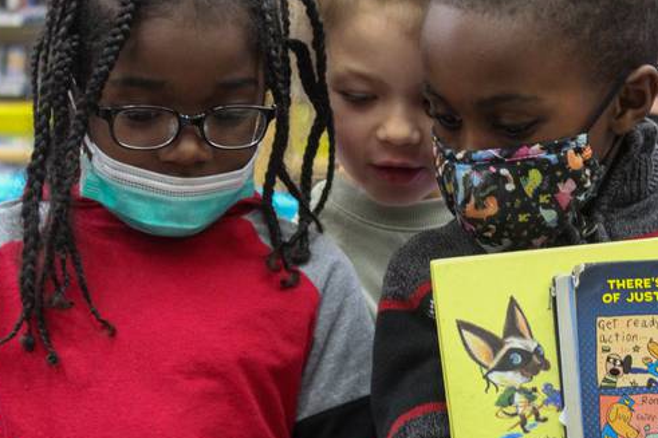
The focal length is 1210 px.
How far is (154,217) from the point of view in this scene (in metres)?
1.30

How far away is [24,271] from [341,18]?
58 cm

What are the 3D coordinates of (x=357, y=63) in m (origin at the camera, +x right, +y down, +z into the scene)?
(0.04, -0.20, 1.57)

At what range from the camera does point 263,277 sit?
4.41 feet

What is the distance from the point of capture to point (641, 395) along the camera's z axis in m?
1.08

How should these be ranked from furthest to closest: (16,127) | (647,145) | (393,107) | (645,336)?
(16,127) → (393,107) → (647,145) → (645,336)

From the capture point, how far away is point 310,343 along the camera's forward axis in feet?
4.36

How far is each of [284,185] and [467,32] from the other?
1.31 ft

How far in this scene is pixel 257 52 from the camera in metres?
1.34

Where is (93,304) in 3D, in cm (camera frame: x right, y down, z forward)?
(-25, 9, 129)

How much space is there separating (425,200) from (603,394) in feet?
2.12

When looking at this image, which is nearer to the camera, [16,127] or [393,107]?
[393,107]

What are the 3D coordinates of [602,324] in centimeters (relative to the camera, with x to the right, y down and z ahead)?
(25, 10, 109)

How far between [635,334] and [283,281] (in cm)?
41

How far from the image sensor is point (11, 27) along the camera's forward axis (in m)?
9.22

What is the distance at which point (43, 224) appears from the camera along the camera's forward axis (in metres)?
1.33

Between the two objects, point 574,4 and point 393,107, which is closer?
point 574,4

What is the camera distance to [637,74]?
1261mm

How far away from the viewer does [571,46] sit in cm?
121

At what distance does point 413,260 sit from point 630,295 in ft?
0.86

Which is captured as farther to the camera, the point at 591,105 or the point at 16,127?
the point at 16,127

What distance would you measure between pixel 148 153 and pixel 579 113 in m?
0.45

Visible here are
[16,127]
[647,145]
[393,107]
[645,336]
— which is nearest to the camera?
[645,336]
